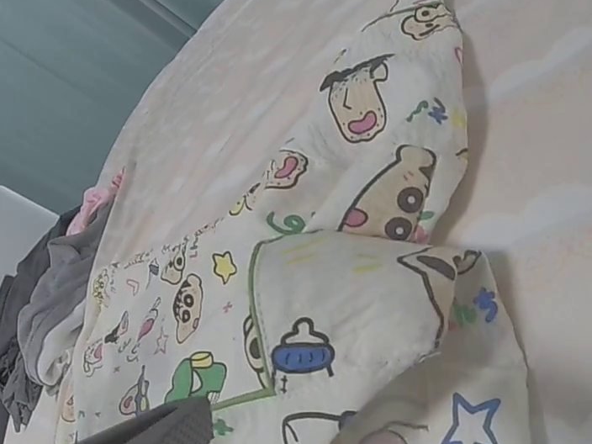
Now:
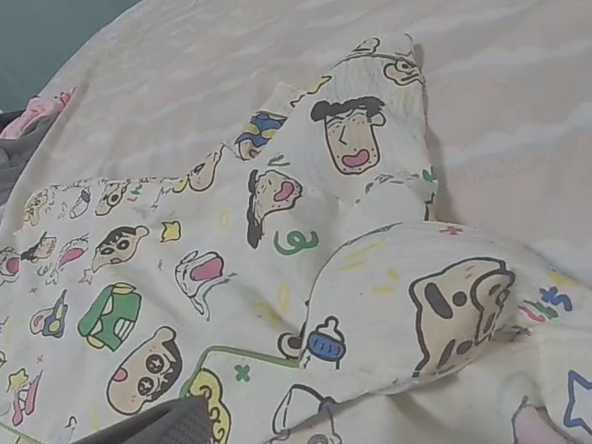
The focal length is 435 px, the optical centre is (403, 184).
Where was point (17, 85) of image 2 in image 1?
[72, 190]
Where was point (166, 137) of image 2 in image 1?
[217, 176]
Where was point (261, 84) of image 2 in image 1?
[293, 91]
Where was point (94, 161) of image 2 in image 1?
[154, 229]
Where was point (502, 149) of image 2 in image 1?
out of view
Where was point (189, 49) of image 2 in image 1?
[216, 89]
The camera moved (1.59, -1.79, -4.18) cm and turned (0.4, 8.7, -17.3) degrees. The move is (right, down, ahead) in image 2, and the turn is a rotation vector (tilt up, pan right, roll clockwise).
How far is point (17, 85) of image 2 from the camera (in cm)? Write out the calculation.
In image 1: (72, 190)
Lens distortion: too large to triangulate
Depth: about 185.3 cm
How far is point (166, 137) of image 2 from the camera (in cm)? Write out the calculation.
In image 1: (217, 176)
Lens distortion: too large to triangulate
Depth: about 39.5 cm
